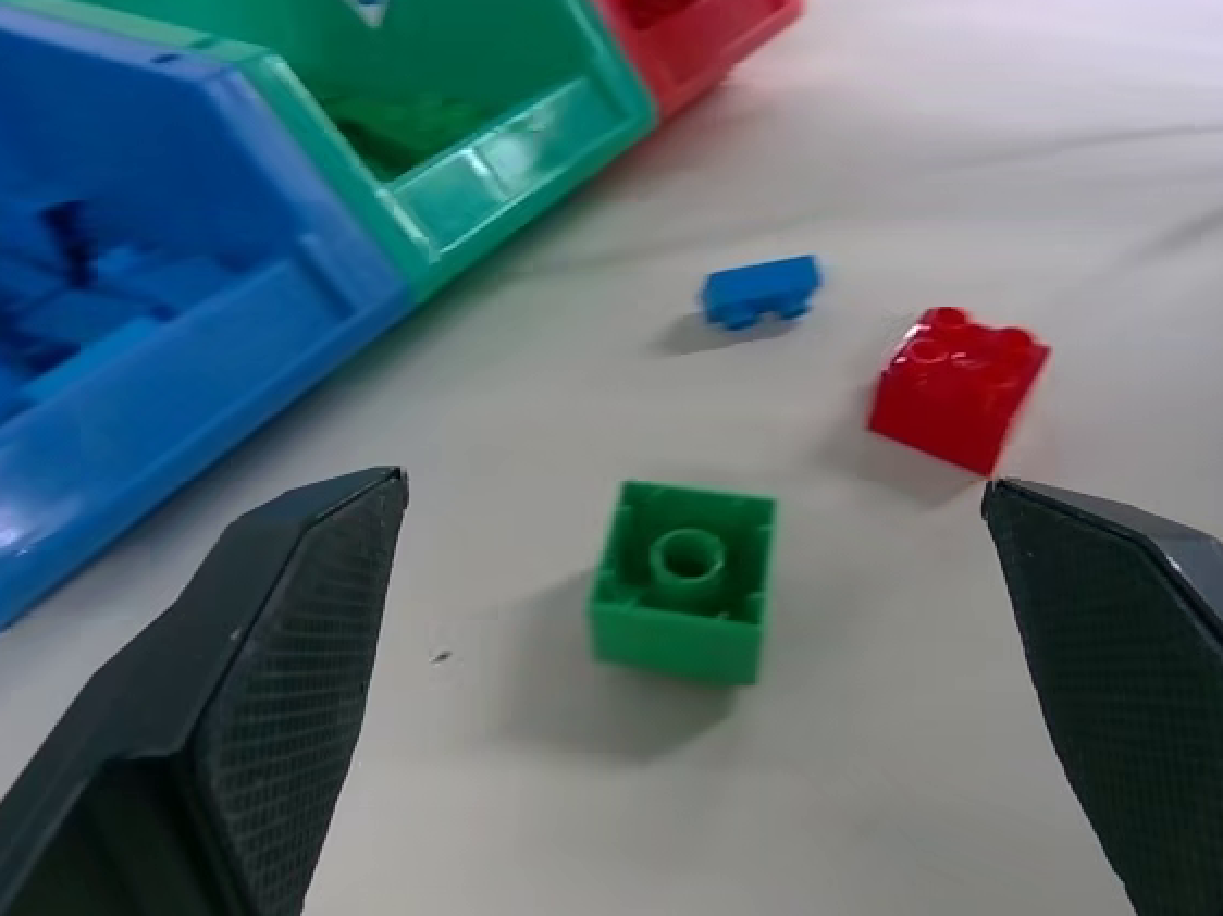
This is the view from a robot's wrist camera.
Between the blue bin at x=155, y=273 and the green block at x=677, y=599, the object deeper in the scene is the blue bin.
The real-world width of the red block at x=958, y=379 is close to 1.2 inches.
The breadth of the green block at x=677, y=599 is about 1.3 inches.
